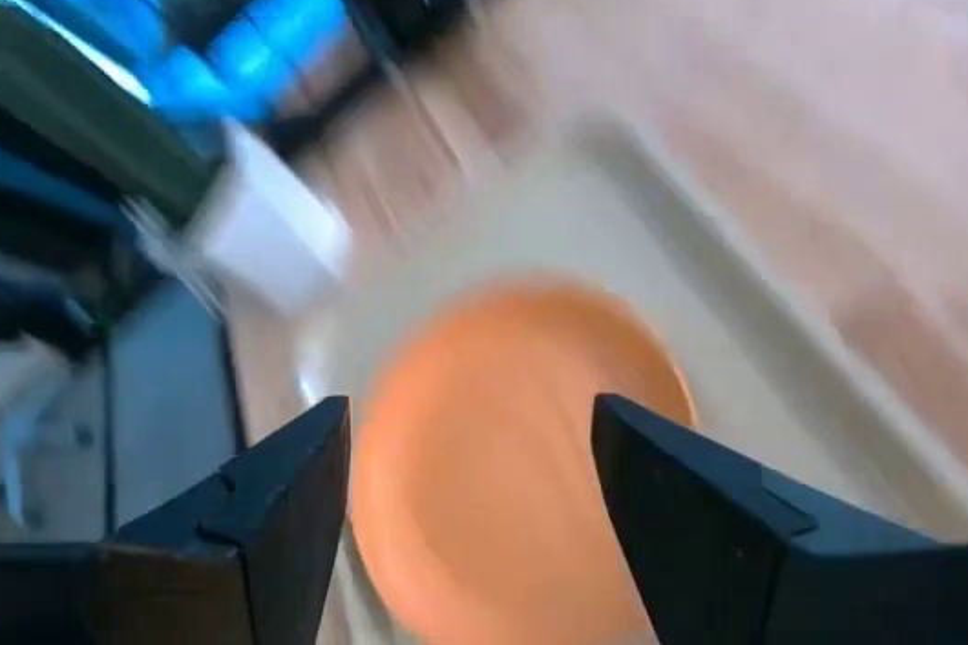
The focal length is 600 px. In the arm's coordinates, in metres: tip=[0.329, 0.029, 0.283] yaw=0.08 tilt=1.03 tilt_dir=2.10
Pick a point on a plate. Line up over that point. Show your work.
Plate: pixel (512, 465)
Where the gripper would land: (761, 573)
Error right in the picture ≈ -0.137 m
Error up in the picture ≈ 0.078 m
Picture right, in the arm's axes = (cos(yaw), sin(yaw)) = (cos(0.08), sin(0.08)) = (0.997, 0.080)
Picture up, in the arm's axes = (-sin(yaw), cos(yaw)) = (-0.080, 0.997)
Move = error right × picture right + error up × picture up = -0.137 × (0.997, 0.080) + 0.078 × (-0.080, 0.997) = (-0.143, 0.067) m
Goal = tip + move = (0.329, 0.029) + (-0.143, 0.067) = (0.186, 0.096) m
Distance to move = √((-0.143)² + 0.067²) = 0.158 m
Lined up to begin with (within 0.02 m)? 0.158 ≥ 0.02, so no
